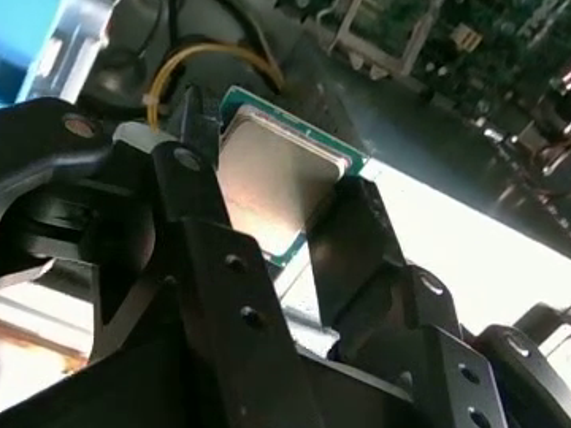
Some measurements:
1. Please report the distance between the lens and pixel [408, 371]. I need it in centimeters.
10.3 cm
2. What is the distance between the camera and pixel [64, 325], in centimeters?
47.0 cm
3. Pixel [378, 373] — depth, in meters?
0.112 m
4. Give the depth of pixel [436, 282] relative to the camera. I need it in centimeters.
12.9 cm
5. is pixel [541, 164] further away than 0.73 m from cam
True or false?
False
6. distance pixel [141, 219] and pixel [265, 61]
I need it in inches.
10.0 in
